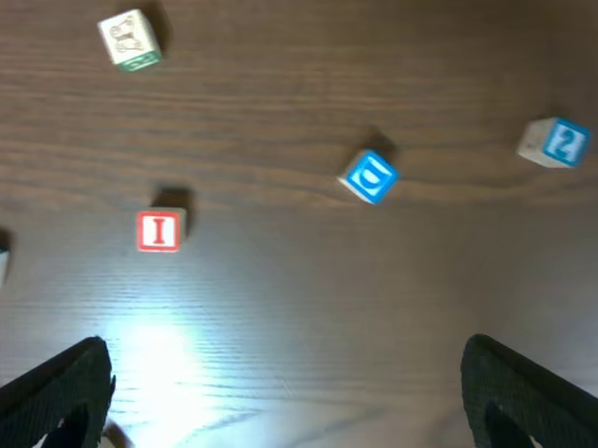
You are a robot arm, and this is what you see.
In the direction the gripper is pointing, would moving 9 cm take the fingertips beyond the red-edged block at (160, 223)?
No.
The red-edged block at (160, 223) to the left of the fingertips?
Yes.
